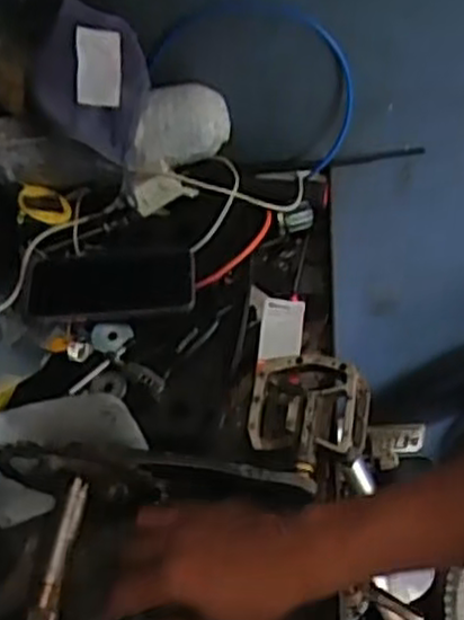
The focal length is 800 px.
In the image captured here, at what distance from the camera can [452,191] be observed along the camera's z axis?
3.220 ft

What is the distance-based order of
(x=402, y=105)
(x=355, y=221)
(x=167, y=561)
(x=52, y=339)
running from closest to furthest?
1. (x=167, y=561)
2. (x=52, y=339)
3. (x=402, y=105)
4. (x=355, y=221)

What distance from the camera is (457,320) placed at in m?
1.149

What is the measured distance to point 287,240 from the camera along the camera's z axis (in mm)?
875

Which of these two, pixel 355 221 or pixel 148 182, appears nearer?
pixel 148 182

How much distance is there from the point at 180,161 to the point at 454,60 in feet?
1.042

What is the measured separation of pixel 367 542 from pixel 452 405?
0.809m

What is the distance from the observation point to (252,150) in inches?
36.49

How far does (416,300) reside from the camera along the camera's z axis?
113.0 cm

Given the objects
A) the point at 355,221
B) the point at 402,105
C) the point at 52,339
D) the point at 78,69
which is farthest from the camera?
the point at 355,221

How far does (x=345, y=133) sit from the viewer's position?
924 mm

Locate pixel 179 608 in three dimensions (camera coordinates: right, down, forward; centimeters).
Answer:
(-3.5, 19.6, 51.1)

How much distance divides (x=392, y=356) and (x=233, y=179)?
487mm

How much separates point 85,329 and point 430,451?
796 mm

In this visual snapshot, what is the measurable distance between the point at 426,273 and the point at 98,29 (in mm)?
525

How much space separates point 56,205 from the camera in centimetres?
84.4

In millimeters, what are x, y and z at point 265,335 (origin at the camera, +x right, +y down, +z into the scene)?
(33, 26, 774)

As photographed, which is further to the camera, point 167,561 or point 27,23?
point 27,23

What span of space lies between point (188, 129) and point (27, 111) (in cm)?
15.8

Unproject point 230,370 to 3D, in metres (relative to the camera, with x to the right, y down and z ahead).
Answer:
(-0.001, 0.058, 0.753)

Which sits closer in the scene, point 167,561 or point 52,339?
point 167,561

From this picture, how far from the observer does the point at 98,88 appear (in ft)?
2.684

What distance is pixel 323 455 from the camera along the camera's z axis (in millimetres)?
661
